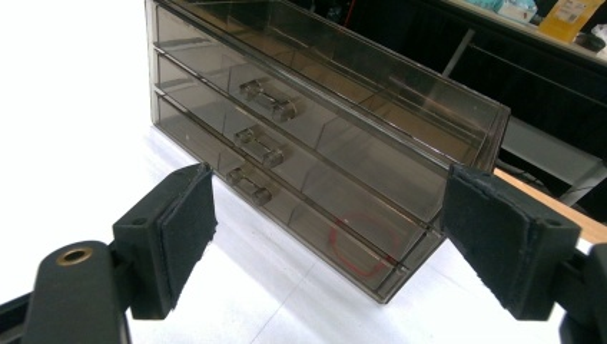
<question>Please report the distance between the lens and the spot at (524, 86). (Unit: cm) Answer in JSON.</question>
<answer>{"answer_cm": 130.3}</answer>
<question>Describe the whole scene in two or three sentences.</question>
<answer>A translucent, smoky-brown unit with three closed drawers sits at an angle on a white surface, with a clear handle on each drawer front. Two black gripper fingers reach in from the left and right edges of the photo. Behind the unit is a dark background area with some items, including something yellow, at the top right.</answer>
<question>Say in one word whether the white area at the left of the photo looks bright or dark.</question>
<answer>Bright</answer>
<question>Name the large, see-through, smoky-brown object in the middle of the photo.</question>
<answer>A small set of drawers</answer>
